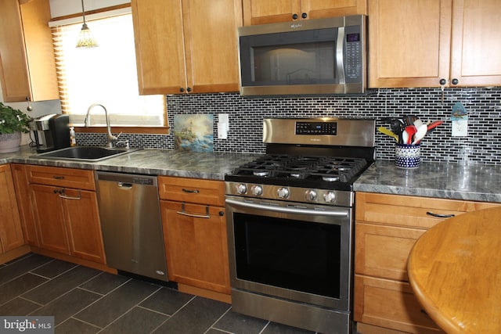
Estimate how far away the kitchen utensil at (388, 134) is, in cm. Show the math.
Opposite edges: (378, 127), (398, 139)
True size ≈ 14.3 cm
Size in pixels = sqrt((398 - 378)^2 + (139 - 127)^2) = 23 px
Focal length ≈ 410 px
Distance = focal length * true size / size in pixels = 410 * 14.3 / 23 = 254.9 cm
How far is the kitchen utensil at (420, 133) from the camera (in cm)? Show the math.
Opposite edges: (421, 122), (417, 143)
True size ≈ 12.1 cm
Size in pixels = sqrt((421 - 417)^2 + (143 - 122)^2) = 21 px
Distance = focal length * true size / size in pixels = 410 * 12.1 / 21 = 236.2 cm
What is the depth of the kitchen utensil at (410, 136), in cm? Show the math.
Opposite edges: (411, 125), (405, 144)
True size ≈ 11.5 cm
Size in pixels = sqrt((411 - 405)^2 + (144 - 125)^2) = 20 px
Distance = focal length * true size / size in pixels = 410 * 11.5 / 20 = 235.8 cm
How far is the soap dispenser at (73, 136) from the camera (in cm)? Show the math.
Opposite edges: (71, 126), (73, 146)
True size ≈ 19.0 cm
Size in pixels = sqrt((73 - 71)^2 + (146 - 126)^2) = 20 px
Distance = focal length * true size / size in pixels = 410 * 19.0 / 20 = 389.5 cm
